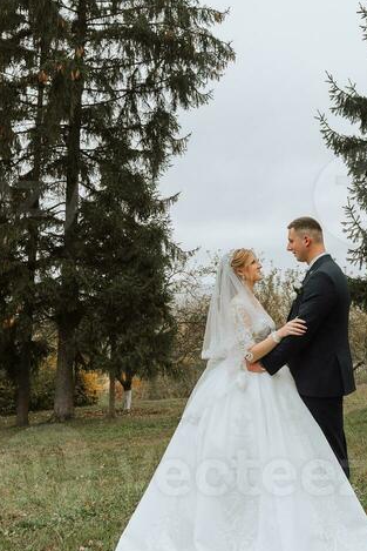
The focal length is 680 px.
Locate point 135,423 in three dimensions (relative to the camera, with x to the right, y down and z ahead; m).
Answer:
(-1.20, 3.83, 18.61)

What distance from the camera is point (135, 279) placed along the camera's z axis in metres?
18.5

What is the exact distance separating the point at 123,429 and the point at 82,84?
9.19 metres

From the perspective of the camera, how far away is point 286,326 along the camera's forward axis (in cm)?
484

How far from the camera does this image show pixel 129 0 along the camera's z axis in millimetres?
19809

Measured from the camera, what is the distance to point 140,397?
40531mm

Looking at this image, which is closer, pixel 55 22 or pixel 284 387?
pixel 284 387

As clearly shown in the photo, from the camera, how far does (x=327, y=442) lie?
192 inches

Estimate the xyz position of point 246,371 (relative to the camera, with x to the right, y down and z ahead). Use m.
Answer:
(0.47, 0.69, 5.01)

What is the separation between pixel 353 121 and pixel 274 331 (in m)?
12.0

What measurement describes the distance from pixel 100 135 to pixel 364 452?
13.0m

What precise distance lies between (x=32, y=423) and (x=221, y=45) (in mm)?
12751

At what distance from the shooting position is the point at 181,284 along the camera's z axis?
87.0 feet

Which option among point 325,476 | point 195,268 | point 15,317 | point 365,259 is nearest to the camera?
point 325,476

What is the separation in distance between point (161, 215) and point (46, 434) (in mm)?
6612

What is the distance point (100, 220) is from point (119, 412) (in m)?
7.39

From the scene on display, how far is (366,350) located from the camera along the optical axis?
3107cm

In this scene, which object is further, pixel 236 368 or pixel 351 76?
pixel 351 76

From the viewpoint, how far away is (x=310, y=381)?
5.10 m

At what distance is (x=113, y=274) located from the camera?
1915 cm

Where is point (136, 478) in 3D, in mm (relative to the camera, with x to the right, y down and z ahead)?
(-575, 2593, 9232)

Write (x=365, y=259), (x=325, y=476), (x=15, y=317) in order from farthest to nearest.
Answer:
(x=15, y=317) → (x=365, y=259) → (x=325, y=476)

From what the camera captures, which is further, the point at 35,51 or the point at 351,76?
the point at 35,51
